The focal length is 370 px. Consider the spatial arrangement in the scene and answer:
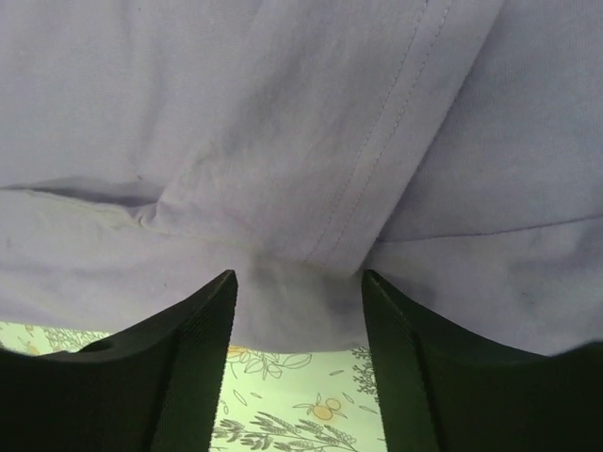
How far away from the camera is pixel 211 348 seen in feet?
0.356

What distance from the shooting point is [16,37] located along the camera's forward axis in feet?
0.635

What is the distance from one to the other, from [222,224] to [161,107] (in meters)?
0.064

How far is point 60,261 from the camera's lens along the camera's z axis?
0.824ft

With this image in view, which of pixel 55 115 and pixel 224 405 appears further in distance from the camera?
pixel 224 405

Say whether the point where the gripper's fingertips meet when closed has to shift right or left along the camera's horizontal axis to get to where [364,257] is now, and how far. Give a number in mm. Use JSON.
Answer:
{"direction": "right", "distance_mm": 28}

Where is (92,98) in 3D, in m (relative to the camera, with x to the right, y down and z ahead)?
(-0.108, -0.068, 0.190)

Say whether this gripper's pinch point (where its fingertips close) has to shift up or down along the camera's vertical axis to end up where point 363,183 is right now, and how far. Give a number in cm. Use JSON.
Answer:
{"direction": "up", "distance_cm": 3.8}

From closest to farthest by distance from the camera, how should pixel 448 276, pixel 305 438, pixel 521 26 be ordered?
pixel 521 26 < pixel 448 276 < pixel 305 438

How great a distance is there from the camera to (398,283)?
0.536 feet

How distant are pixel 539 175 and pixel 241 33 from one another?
0.412 feet

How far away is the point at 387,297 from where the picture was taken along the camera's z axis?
0.362 ft

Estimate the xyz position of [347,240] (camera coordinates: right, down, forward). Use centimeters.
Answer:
(1.9, 0.4, 15.5)

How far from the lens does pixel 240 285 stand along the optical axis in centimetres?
18.9

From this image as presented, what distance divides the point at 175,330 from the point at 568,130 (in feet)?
0.443

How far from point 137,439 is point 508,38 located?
14.9 centimetres

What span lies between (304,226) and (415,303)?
0.216 feet

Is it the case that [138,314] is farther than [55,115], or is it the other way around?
[138,314]

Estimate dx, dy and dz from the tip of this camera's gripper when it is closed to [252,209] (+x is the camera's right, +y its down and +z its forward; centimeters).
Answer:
(-2.1, -2.8, 1.4)

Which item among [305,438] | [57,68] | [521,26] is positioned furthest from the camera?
[305,438]

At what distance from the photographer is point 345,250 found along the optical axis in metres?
0.156

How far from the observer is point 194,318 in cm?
9.4

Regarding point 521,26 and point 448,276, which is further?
point 448,276

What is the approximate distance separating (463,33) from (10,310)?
14.50 inches

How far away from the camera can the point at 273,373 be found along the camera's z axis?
214 millimetres

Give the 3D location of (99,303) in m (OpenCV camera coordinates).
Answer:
(-0.139, 0.051, 0.253)

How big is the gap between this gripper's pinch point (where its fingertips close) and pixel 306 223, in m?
0.024
